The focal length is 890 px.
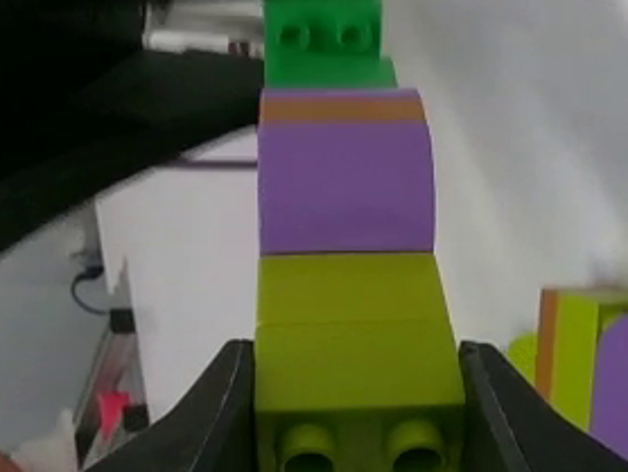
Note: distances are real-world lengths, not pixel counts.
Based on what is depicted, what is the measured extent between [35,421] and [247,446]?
157.2 cm

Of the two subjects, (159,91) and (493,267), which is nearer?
(159,91)

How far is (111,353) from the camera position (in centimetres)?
96.5

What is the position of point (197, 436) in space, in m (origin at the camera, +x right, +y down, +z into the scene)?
(-0.013, 0.023, 0.103)

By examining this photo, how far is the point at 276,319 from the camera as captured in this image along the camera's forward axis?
140mm

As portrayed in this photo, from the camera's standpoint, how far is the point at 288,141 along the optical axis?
16.0 cm

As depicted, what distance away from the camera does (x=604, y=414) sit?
0.268 meters

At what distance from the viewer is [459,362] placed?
135mm

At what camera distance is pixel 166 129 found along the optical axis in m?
0.246

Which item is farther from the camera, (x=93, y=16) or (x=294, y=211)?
(x=93, y=16)

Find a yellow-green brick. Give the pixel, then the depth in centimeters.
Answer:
[353,362], 13.2 centimeters

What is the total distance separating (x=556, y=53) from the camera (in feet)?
1.095

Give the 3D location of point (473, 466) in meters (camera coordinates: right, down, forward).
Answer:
(0.023, 0.033, 0.126)

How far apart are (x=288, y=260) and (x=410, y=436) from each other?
42mm

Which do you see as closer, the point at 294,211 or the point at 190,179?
the point at 294,211

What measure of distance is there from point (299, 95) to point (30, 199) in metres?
0.097

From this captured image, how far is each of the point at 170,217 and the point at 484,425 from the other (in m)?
0.723

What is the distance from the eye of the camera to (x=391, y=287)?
0.147 metres
